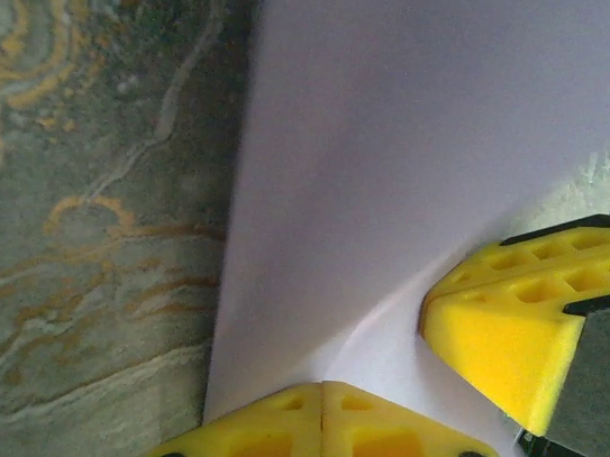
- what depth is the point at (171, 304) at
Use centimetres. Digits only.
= 6.1
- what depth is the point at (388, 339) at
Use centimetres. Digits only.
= 11.5
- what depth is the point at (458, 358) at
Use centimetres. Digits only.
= 12.0
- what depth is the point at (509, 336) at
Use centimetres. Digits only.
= 10.8
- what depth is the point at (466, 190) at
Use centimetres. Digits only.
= 13.0
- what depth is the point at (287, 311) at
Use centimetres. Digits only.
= 8.0
